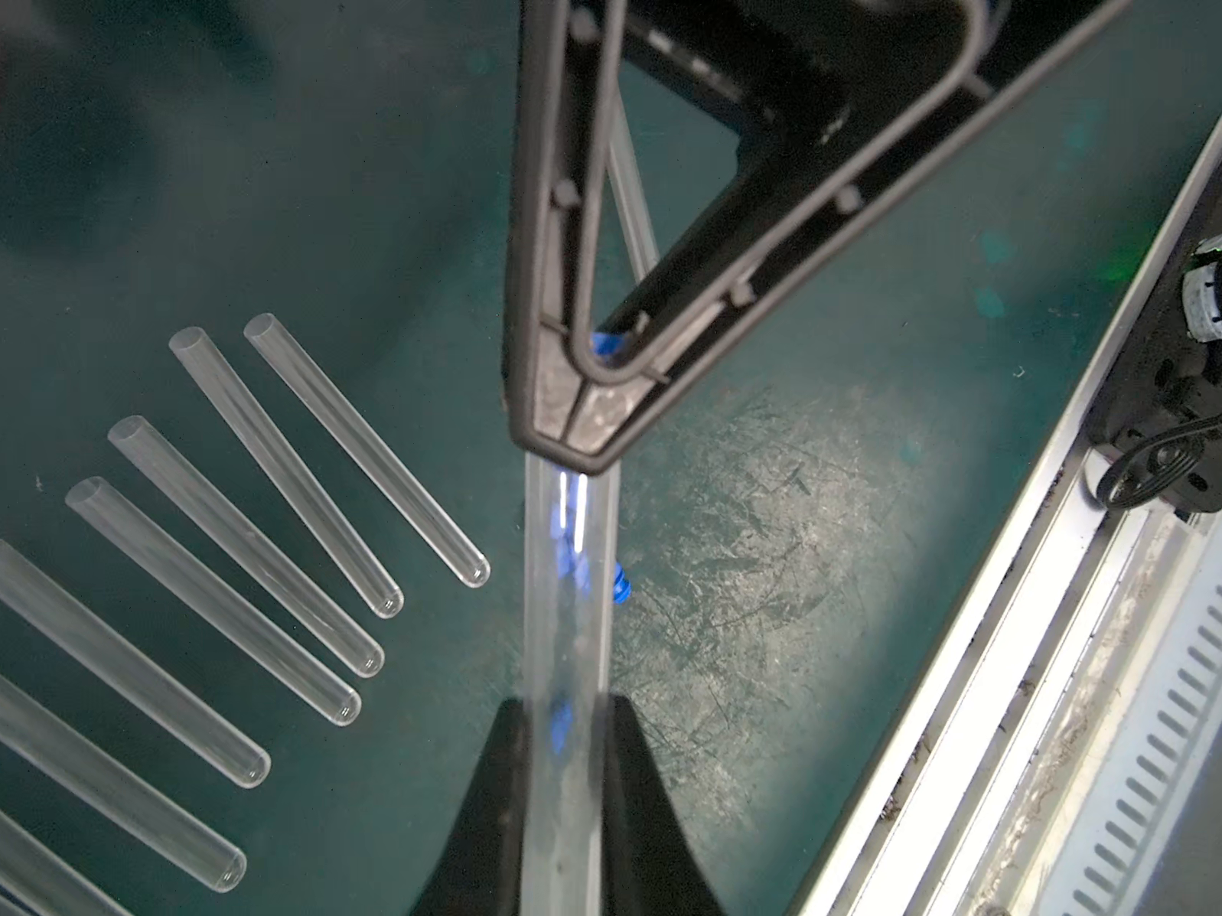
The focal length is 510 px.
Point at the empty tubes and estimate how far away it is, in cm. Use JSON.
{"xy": [369, 449], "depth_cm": 23.4}
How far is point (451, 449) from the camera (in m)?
0.237
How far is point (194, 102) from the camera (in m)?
0.244
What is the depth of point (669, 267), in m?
0.076
